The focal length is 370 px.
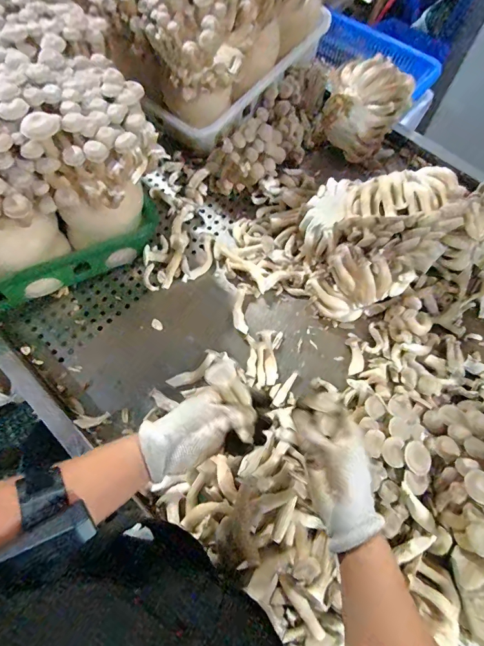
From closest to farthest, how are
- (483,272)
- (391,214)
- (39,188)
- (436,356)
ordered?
1. (39,188)
2. (391,214)
3. (436,356)
4. (483,272)

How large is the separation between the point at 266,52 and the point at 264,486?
80.0 cm

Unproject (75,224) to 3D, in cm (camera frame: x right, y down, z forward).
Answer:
(-26.9, -16.0, 60.2)

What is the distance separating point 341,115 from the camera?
29.05 inches

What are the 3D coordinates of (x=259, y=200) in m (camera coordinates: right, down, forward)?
(0.036, -0.247, 0.750)

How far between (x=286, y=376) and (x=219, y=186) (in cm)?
41.7

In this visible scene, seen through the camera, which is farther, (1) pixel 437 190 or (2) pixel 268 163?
(2) pixel 268 163

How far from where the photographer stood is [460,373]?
0.599 meters

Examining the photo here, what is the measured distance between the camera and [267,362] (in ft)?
1.994

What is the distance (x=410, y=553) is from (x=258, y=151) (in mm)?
663

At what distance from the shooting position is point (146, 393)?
59.8 centimetres

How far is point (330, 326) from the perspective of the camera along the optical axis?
642mm

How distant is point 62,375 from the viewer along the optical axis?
0.608m

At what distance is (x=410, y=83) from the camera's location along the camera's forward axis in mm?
700

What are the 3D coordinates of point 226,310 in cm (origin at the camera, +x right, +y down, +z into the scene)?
(-2.8, -2.2, 65.3)

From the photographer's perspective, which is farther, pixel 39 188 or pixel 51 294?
pixel 51 294

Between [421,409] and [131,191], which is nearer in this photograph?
[421,409]

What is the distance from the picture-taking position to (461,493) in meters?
0.438

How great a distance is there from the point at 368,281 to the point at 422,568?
1.268ft

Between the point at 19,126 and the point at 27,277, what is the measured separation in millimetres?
234

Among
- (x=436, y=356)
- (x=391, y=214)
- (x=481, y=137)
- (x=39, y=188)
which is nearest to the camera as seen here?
(x=39, y=188)

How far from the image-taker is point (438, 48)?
2.012 metres

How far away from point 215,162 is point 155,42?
0.220 m
